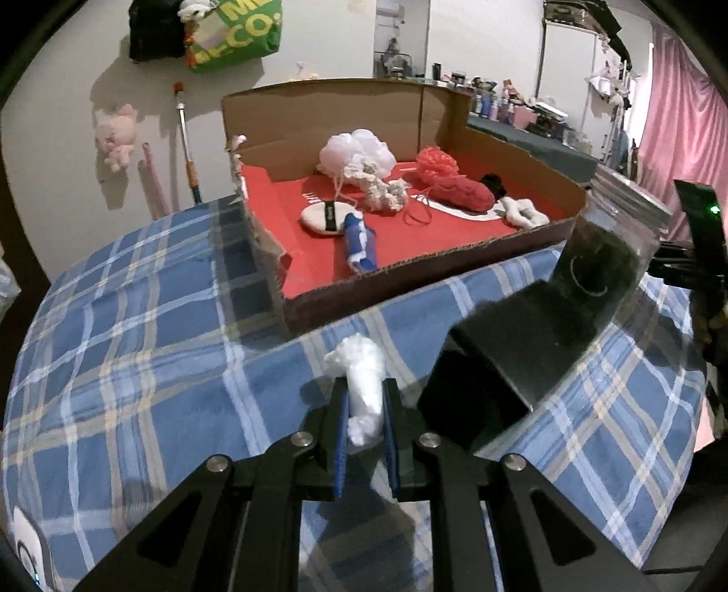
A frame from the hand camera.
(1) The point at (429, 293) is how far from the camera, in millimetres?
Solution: 179 mm
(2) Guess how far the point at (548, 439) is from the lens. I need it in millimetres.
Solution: 120 mm
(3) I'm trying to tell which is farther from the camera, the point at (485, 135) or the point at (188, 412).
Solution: the point at (485, 135)
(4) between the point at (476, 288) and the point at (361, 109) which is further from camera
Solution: the point at (361, 109)
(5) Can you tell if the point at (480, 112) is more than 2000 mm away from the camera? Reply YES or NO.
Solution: NO
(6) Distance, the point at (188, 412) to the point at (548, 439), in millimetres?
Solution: 199 mm
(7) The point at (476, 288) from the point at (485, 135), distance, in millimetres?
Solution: 305 mm
